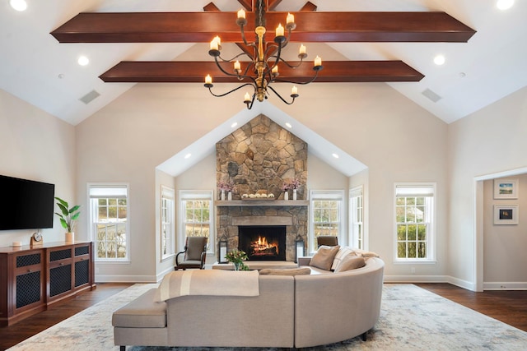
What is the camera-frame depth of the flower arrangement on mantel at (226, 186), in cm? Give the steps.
Edges: (217, 186), (233, 186)
Physical size parallel to the image plane ≈ 39.6 cm
Size in the image = 233 − 217 = 16 px
Focal length ≈ 370 px
Depth = focal length × physical size / size in the image = 370 × 39.6 / 16 = 915.8 cm
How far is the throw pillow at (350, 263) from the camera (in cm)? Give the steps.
Edges: (335, 270), (365, 264)
Physical size parallel to the image plane ≈ 37.1 cm
Size in the image = √((365 − 335)² + (270 − 264)²) = 31 px
Depth = focal length × physical size / size in the image = 370 × 37.1 / 31 = 442.8 cm
